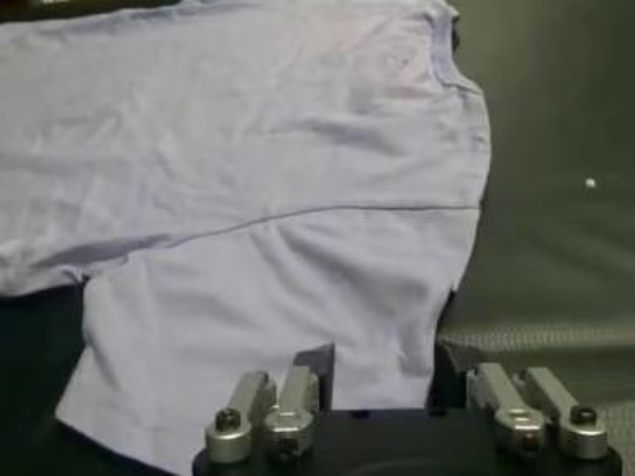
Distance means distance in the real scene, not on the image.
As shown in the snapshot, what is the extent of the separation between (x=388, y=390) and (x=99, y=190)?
0.23m

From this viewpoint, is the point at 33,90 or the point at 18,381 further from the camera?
the point at 33,90

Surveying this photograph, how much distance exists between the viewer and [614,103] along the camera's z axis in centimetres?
33.6

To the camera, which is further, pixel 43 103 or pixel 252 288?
pixel 43 103

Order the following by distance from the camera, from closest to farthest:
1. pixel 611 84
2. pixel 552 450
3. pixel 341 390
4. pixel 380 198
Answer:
pixel 552 450 → pixel 341 390 → pixel 380 198 → pixel 611 84

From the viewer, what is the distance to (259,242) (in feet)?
0.97

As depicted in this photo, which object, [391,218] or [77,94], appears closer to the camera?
[391,218]

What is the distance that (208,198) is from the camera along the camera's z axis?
0.33m

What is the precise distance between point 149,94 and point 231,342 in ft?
0.91

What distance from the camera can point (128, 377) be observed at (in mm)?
246

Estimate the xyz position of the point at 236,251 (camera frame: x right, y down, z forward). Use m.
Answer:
(-0.043, 0.007, 0.294)

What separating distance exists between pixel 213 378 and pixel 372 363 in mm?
70

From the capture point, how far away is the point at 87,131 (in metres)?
0.42

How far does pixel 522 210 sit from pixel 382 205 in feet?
0.25

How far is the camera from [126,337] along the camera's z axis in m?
0.26

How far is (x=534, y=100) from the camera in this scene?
0.35 meters

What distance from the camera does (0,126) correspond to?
1.493 ft

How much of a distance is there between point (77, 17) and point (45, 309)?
0.45 metres

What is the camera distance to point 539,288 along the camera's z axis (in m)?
0.24

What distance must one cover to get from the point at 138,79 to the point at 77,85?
0.06m

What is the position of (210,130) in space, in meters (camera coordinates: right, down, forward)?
(-0.076, -0.078, 0.395)

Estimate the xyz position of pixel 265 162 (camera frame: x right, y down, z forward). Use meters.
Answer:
(-0.032, -0.048, 0.351)

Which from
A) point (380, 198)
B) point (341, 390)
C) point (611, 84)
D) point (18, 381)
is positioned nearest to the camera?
point (341, 390)
